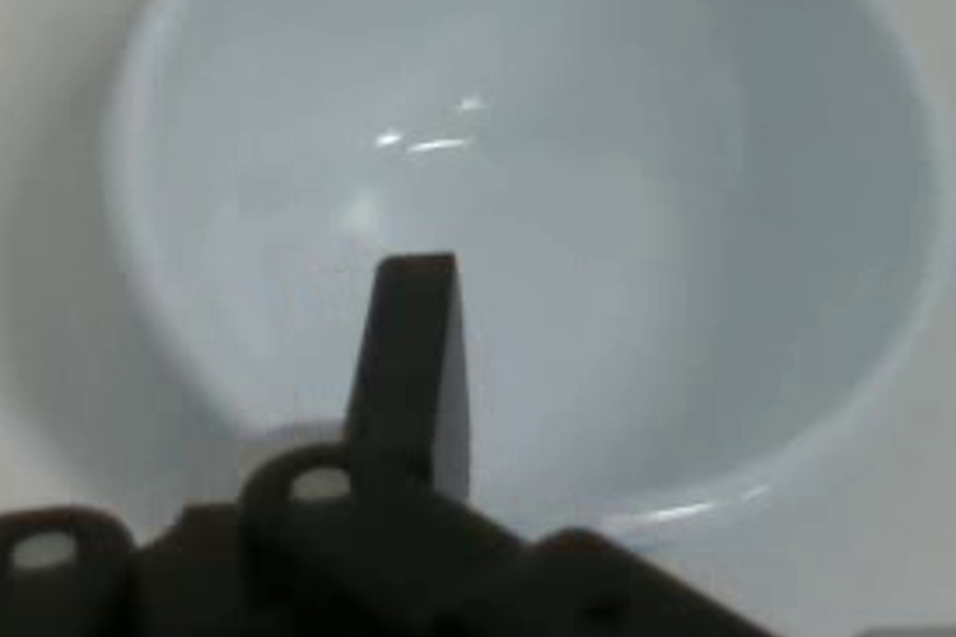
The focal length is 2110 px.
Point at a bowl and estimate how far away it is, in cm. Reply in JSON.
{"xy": [523, 176], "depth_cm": 42.1}
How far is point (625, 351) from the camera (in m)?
0.405
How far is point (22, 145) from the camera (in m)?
0.421
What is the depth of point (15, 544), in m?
0.129
